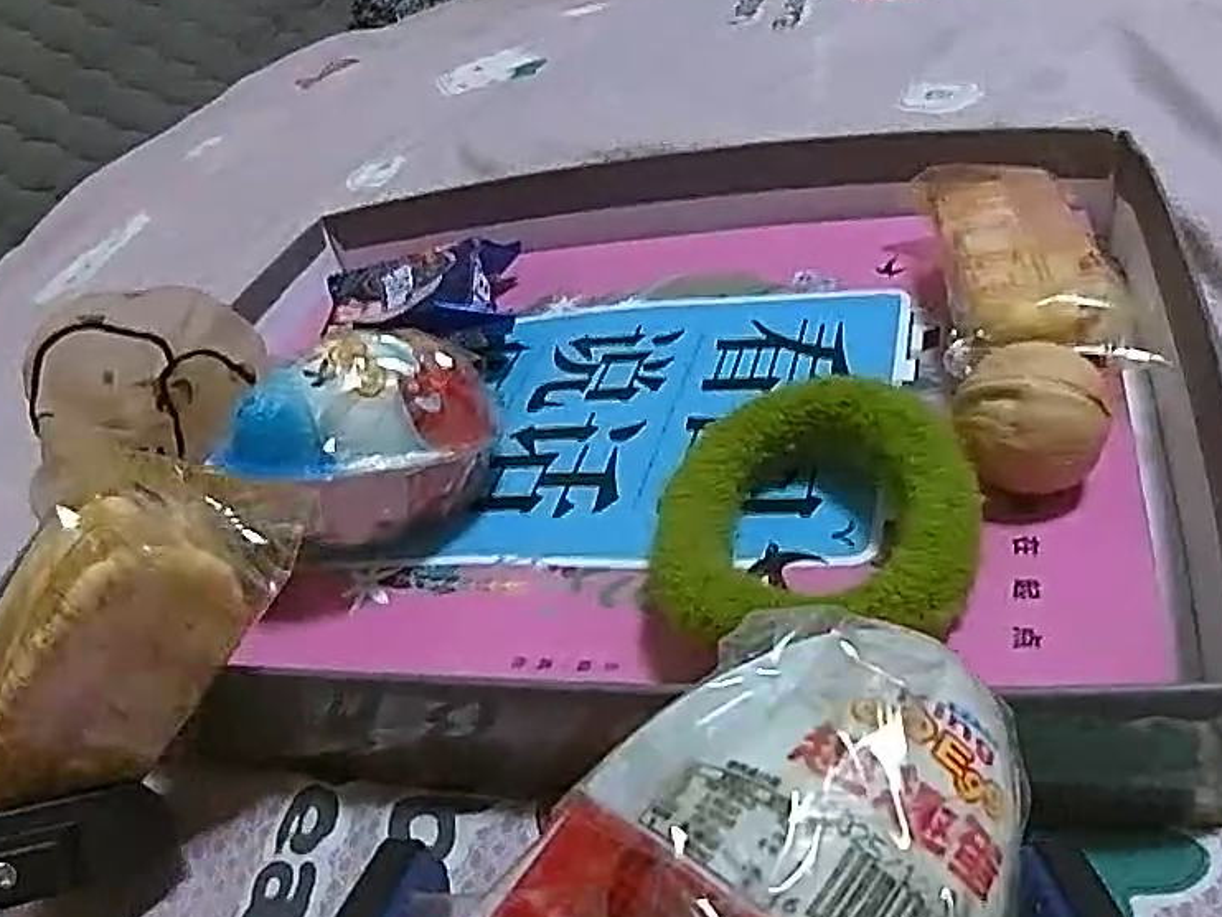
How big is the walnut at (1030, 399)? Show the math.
Real size: about 3.3 cm
Edges: (1019, 343), (1050, 499)
Size in pixels = sqrt((1050 - 1019)^2 + (499 - 343)^2) = 159 px
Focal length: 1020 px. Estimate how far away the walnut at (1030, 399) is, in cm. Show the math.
Depth = focal length * real size / size in pixels = 1020 * 3.3 / 159 = 21.2 cm
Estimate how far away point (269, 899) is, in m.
0.182
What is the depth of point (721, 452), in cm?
22.1
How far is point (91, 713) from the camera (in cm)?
16.0
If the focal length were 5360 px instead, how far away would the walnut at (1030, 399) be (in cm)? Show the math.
Depth = focal length * real size / size in pixels = 5360 * 3.3 / 159 = 111.2 cm
